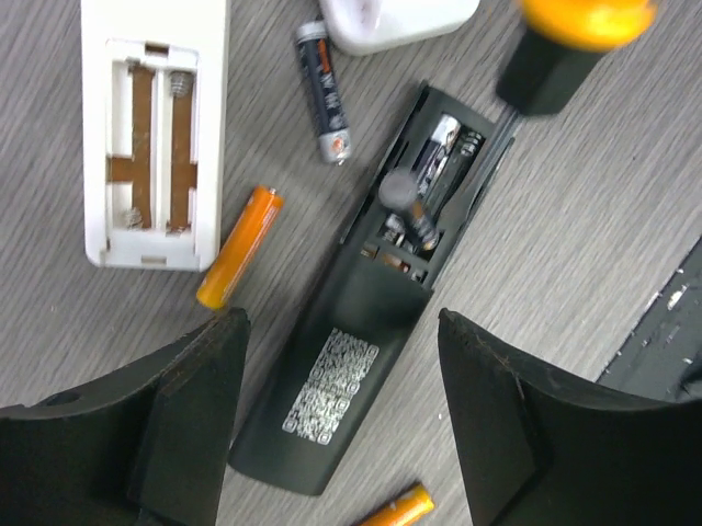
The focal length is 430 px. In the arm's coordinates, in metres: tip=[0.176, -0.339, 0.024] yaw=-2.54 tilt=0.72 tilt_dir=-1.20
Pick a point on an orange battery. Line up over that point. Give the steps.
Orange battery: at (264, 205)
Where the gripper would land: (341, 316)
Error right in the picture ≈ -0.024 m
Error up in the picture ≈ 0.039 m
Picture right, in the arm's axes = (cos(yaw), sin(yaw)) = (cos(-2.54), sin(-2.54)) = (-0.824, -0.566)
Picture up, in the arm's axes = (-sin(yaw), cos(yaw)) = (0.566, -0.824)
Move = error right × picture right + error up × picture up = -0.024 × (-0.824, -0.566) + 0.039 × (0.566, -0.824) = (0.042, -0.019) m
New position = tip + move = (0.176, -0.339) + (0.042, -0.019) = (0.218, -0.358) m
Length of the move = √(0.042² + (-0.019)²) = 0.046 m
Lined up already (within 0.02 m)? 0.046 ≥ 0.02, so no
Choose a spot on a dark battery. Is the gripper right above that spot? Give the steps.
Dark battery: at (313, 41)
Where the gripper would land: (341, 316)
Error right in the picture ≈ -0.008 m
Error up in the picture ≈ 0.091 m
Picture right, in the arm's axes = (cos(yaw), sin(yaw)) = (cos(-2.54), sin(-2.54)) = (-0.824, -0.566)
Picture up, in the arm's axes = (-sin(yaw), cos(yaw)) = (0.566, -0.824)
Move = error right × picture right + error up × picture up = -0.008 × (-0.824, -0.566) + 0.091 × (0.566, -0.824) = (0.058, -0.070) m
New position = tip + move = (0.176, -0.339) + (0.058, -0.070) = (0.234, -0.409) m
Length of the move = √(0.058² + (-0.070)²) = 0.091 m
Lined up (within 0.02 m)? 0.091 ≥ 0.02, so no
